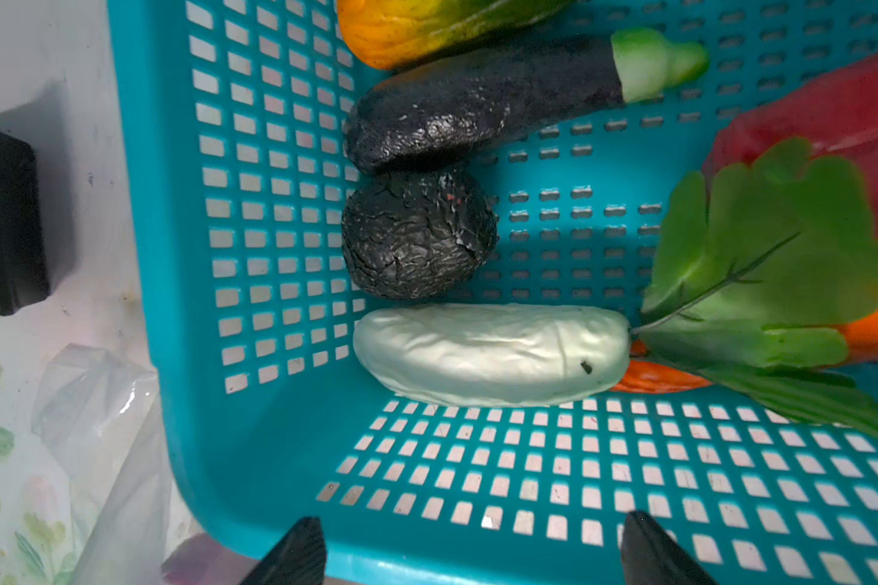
The basket appears at a camera distance of 12 cm.
Measured end to end, the white vegetable is approximately 12 cm.
Measured in 3D, the distance from the basket seen at column 859, row 540 to the white vegetable seen at column 452, row 354 is 14 cm.
